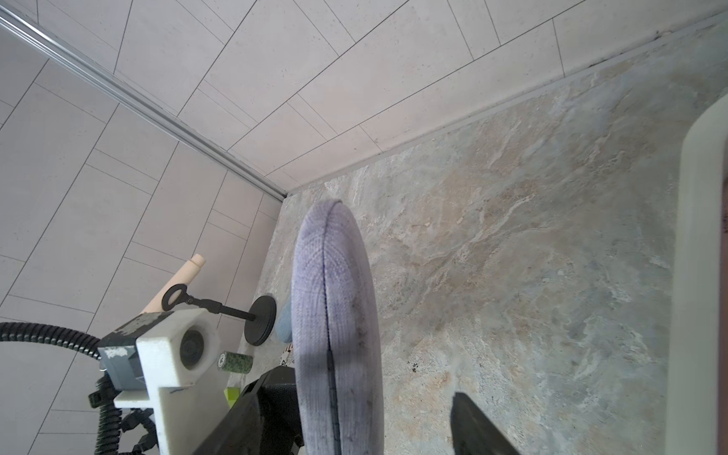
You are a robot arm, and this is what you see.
pixel 278,105 depth (from camera) (centimeters):
58.9
farther from viewpoint pixel 681,397 vs pixel 26,265:
pixel 26,265
pixel 49,380 range from camera (centimeters):
50.8
more remote of pixel 657,114 and pixel 204,208:
pixel 204,208
estimated depth of pixel 546,16 (centimeters):
38.1
